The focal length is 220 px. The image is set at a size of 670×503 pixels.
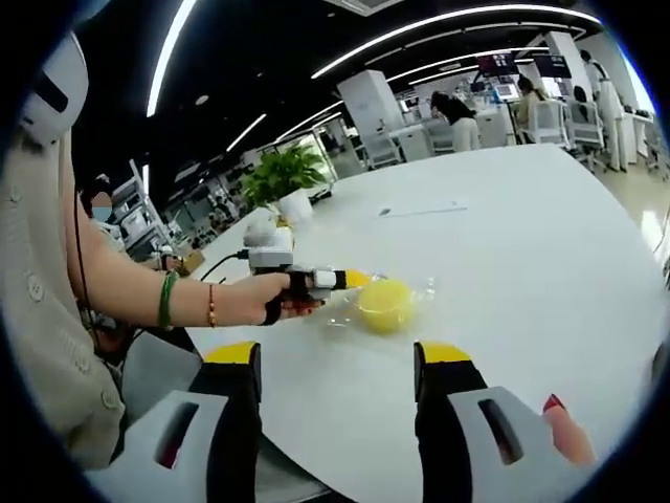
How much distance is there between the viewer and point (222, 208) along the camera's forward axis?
5635mm

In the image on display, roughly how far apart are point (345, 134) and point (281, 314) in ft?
19.561

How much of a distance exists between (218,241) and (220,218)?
15.709 ft

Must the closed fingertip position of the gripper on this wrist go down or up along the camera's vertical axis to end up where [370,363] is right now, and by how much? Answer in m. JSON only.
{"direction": "down", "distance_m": 0.093}

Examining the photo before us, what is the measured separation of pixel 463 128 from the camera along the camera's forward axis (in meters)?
2.040

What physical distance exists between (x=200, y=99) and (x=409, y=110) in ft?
15.926

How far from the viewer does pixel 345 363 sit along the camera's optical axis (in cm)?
27.0

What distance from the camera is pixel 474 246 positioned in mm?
341

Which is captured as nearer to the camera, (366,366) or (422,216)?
(366,366)

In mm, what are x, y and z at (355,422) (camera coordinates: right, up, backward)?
(21, -194, -189)

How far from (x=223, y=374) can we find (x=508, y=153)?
1023mm

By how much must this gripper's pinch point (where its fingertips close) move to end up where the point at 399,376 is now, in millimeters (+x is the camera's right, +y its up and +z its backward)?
(62, -95, -92)

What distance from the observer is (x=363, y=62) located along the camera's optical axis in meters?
3.932

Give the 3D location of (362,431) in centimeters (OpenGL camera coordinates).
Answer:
(2.8, -19.7, -17.6)

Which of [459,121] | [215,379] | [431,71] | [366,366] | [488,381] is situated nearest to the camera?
[215,379]

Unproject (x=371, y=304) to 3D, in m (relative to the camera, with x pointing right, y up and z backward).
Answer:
(0.048, -0.078, -0.296)

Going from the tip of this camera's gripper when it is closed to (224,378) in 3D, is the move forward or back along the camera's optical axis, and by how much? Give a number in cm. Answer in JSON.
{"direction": "back", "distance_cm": 5.7}

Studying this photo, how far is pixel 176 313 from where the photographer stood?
0.696 ft

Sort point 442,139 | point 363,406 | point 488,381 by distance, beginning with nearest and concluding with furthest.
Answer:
point 488,381
point 363,406
point 442,139

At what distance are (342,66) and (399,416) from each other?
5.686m

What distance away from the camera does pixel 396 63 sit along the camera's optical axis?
4375mm

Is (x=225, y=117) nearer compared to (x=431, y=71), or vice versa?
(x=225, y=117)

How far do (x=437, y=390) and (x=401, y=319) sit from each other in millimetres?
210

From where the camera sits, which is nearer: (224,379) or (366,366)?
(224,379)

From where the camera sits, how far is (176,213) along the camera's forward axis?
16.135 ft

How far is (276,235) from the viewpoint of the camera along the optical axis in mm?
311

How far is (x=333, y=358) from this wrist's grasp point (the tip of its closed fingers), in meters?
0.188
